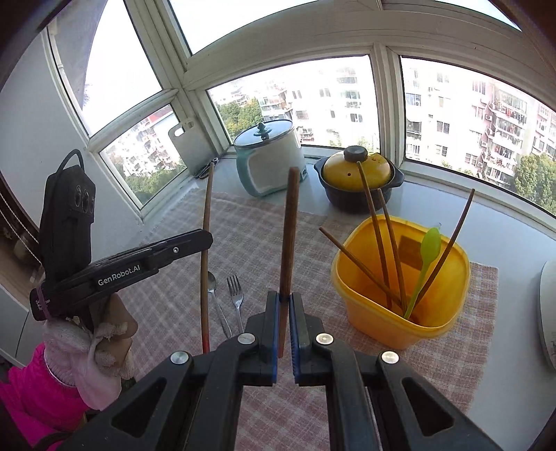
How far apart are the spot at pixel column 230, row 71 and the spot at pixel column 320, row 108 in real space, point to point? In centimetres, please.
Around 29.7 cm.
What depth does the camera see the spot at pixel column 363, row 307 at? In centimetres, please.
Depth: 17.8 cm.
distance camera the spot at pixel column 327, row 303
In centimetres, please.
Close to 32.7 cm.
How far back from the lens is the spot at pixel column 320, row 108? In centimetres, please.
51.1 cm.
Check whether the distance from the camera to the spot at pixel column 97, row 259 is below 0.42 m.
No
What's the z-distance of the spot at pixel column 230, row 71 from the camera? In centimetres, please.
It's 48.1 cm away.
